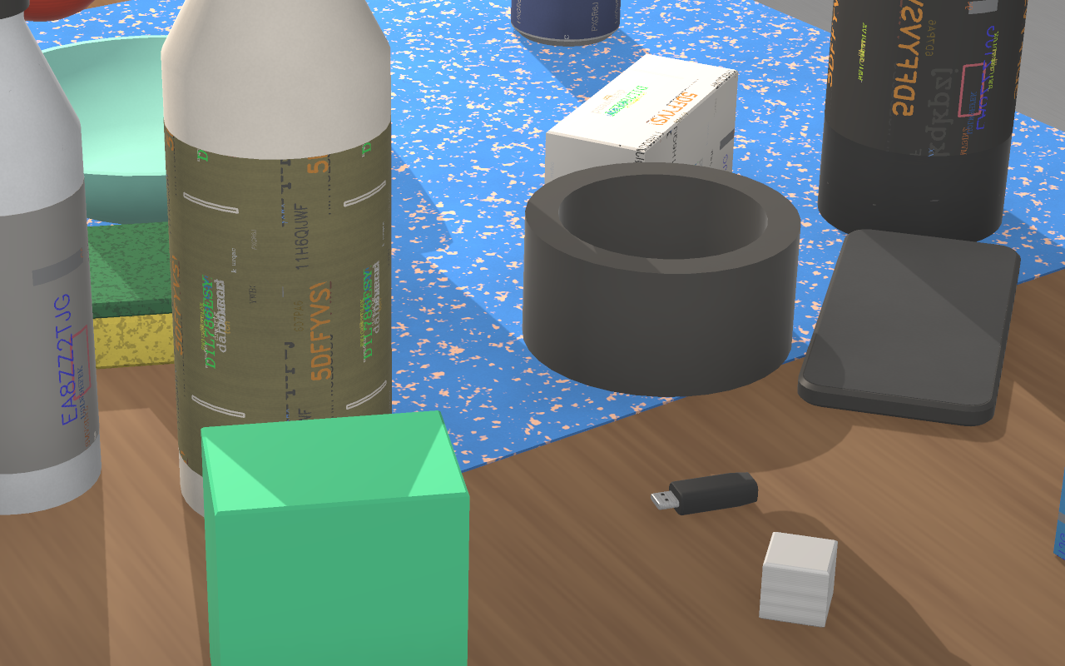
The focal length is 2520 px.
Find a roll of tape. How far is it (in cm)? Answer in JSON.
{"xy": [660, 301], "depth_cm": 87.3}
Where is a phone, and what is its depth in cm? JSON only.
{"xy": [913, 328], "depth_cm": 92.5}
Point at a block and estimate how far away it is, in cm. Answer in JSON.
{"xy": [798, 579], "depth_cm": 75.5}
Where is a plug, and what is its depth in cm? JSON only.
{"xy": [708, 494], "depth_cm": 81.7}
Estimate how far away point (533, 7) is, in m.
1.202
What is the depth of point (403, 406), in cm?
87.9
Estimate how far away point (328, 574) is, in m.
0.677
